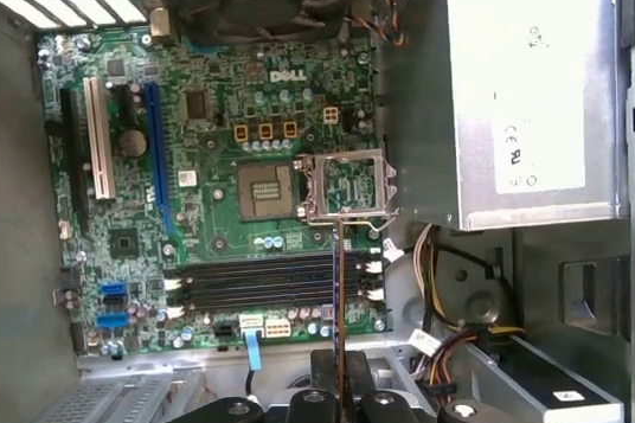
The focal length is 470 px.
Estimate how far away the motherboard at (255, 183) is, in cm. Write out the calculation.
Actual size ≈ 24.4 cm
Opposite edges: (57, 197), (384, 174)
Size in pixels = sqrt((384 - 57)^2 + (197 - 174)^2) = 328 px
Distance = focal length * actual size / size in pixels = 470 * 24.4 / 328 = 35.0 cm
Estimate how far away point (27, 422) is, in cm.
29.8
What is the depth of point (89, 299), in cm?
35.9
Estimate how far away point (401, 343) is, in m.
0.379
